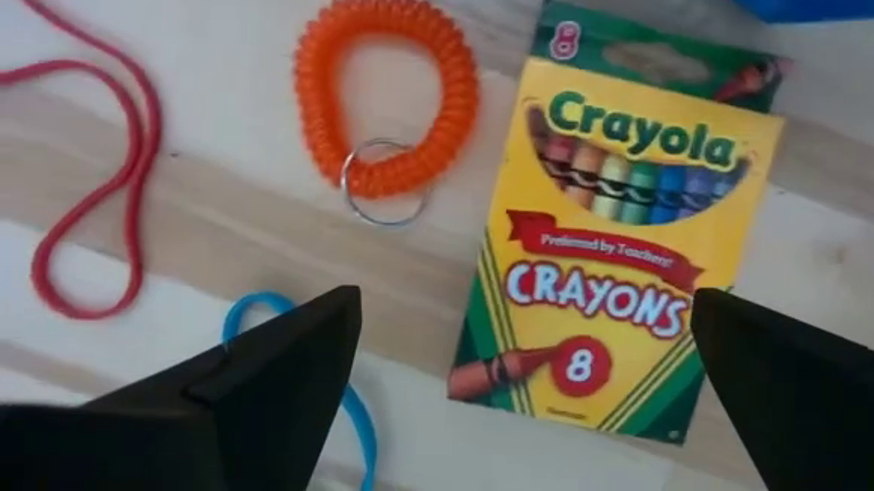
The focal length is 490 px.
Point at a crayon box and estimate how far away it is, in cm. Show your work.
Location: (626, 228)
Edge pixels: (574, 423), (667, 35)
Apparent size = sqrt((667 - 574)^2 + (423 - 35)^2) = 399 px
True size ≈ 11.3 cm
Distance = focal length * true size / apparent size = 490 * 11.3 / 399 = 13.9 cm
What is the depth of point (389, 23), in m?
0.129
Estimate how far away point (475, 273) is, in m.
0.135
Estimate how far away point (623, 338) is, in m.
0.138
